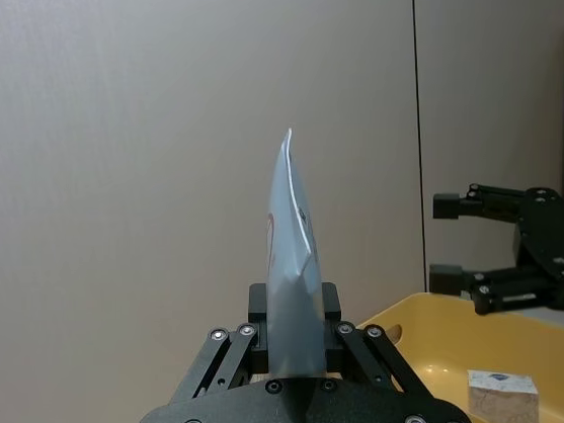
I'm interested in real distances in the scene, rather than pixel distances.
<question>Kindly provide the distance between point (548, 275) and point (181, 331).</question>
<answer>12.5 inches</answer>
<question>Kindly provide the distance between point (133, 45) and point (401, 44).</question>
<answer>13.4 inches</answer>
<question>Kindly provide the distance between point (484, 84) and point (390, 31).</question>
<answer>8.7 inches</answer>
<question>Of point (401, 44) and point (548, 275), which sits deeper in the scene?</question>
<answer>point (401, 44)</answer>
